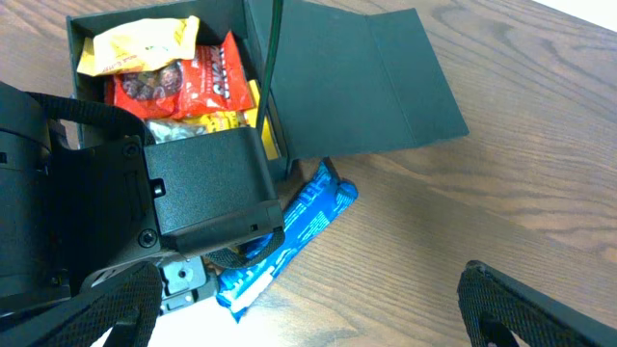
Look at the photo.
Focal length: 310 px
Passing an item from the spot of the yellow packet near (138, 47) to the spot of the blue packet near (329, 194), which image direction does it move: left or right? right
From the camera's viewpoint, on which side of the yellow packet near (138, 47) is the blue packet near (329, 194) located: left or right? right
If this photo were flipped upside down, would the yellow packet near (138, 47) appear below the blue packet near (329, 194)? yes
